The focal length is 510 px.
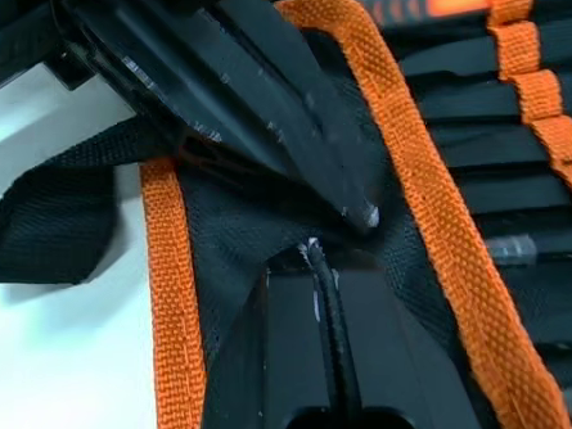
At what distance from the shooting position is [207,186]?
4.46 inches

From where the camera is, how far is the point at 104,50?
101 mm

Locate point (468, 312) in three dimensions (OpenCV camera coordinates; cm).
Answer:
(3.4, 1.8, 9.5)

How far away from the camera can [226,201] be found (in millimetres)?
111

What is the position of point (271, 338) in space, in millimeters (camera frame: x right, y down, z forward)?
(-2, 16, 65)

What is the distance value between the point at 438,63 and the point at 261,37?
5.0 cm

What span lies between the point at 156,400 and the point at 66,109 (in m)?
0.078

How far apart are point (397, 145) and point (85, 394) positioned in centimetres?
8.3

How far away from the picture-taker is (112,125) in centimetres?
11.6

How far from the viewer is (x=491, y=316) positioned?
0.305ft

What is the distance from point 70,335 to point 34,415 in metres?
0.016

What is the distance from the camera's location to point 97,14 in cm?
10.0

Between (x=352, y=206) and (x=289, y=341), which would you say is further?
(x=352, y=206)

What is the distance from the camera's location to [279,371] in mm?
60

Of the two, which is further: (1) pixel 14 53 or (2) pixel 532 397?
(1) pixel 14 53

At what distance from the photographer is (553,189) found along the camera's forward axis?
0.115 m

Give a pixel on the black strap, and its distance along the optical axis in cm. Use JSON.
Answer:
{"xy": [43, 227], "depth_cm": 10.5}
